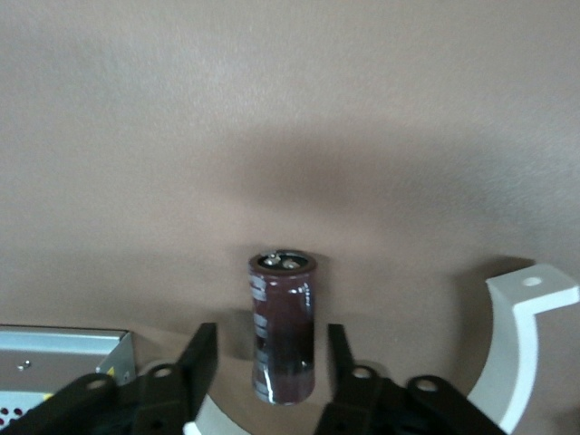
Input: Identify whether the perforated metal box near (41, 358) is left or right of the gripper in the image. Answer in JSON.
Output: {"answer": "left"}
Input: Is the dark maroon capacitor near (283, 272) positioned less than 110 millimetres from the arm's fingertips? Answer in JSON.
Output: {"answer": true}
